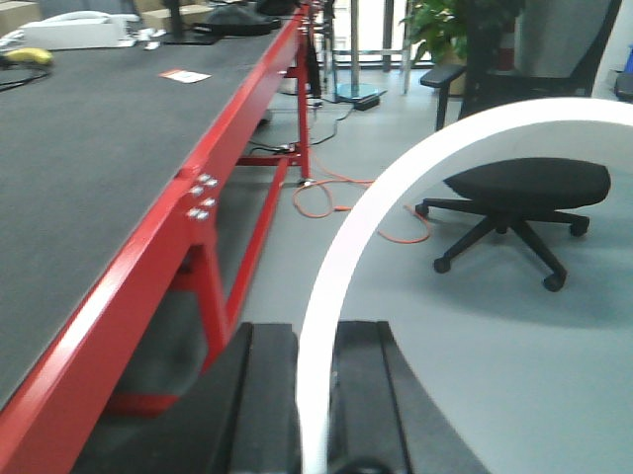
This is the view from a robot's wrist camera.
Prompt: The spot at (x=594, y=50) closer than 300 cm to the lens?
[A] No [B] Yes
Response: [B] Yes

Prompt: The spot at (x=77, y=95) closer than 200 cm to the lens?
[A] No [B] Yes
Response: [B] Yes

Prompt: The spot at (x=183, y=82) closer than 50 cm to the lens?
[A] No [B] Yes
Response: [A] No

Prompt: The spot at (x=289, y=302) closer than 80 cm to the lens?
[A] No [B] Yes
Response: [A] No

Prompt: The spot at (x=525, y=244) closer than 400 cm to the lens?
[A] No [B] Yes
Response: [B] Yes

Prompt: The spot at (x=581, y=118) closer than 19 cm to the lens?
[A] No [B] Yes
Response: [B] Yes

